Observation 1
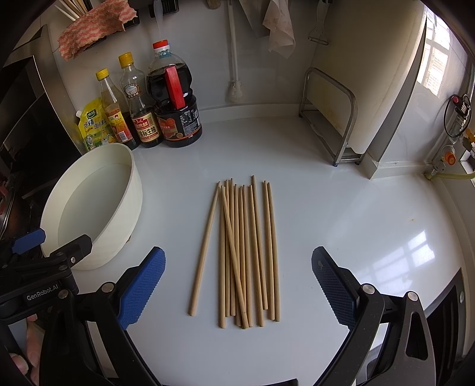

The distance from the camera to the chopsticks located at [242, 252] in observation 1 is two hundred sixty-three millimetres.
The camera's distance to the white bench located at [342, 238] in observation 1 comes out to two hundred sixty-nine millimetres.
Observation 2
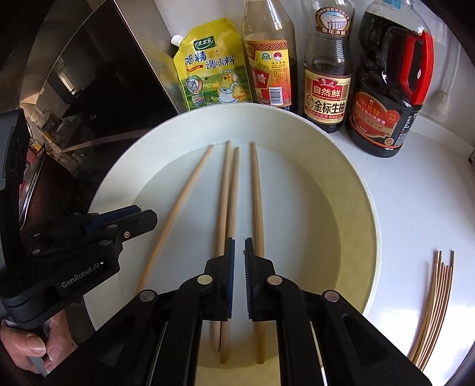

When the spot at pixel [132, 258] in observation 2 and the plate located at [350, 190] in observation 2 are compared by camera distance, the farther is the spot at pixel [132, 258] in observation 2.
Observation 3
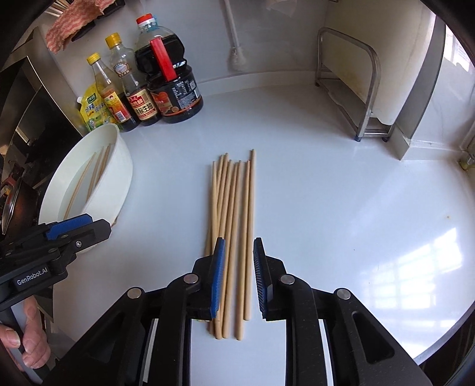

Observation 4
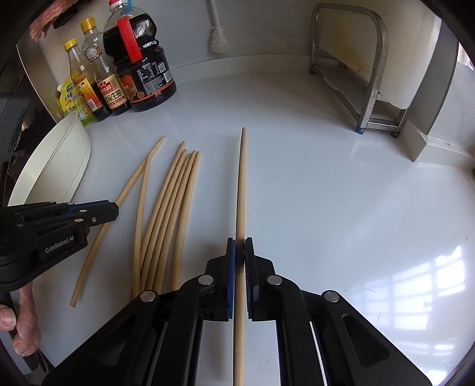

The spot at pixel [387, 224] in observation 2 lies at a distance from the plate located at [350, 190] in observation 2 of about one hundred two millimetres.
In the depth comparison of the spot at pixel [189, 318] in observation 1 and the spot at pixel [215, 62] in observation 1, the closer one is the spot at pixel [189, 318] in observation 1.
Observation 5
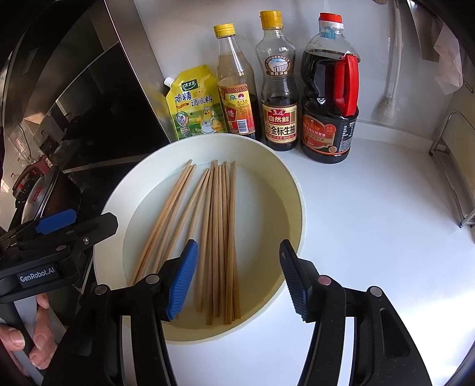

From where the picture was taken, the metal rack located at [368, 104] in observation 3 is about one hundred ninety millimetres away.
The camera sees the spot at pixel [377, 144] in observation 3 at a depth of two hundred forty-seven millimetres.
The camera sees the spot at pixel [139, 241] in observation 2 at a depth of one hundred ninety-seven millimetres.
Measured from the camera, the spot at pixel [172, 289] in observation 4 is one hundred twenty-three millimetres away.
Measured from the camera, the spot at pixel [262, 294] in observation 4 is seventy-four millimetres away.
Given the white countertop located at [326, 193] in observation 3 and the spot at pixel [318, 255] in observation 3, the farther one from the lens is the white countertop located at [326, 193] in observation 3.
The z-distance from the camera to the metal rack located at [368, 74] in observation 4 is one hundred thirty-two millimetres.
